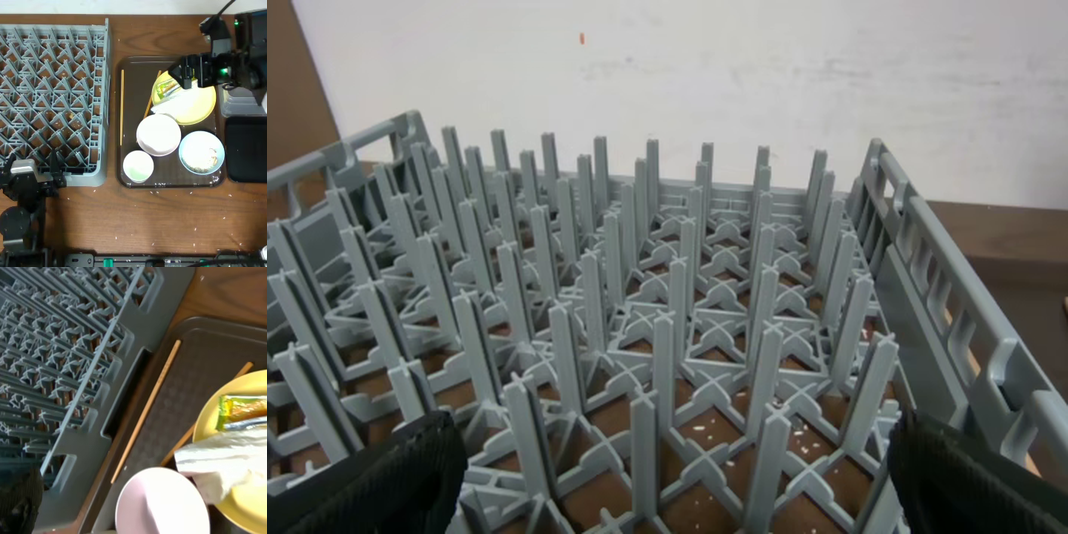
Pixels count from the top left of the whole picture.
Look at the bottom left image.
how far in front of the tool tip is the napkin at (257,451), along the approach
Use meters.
0.158 m
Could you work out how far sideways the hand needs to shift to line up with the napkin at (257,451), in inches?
right 4.5 in
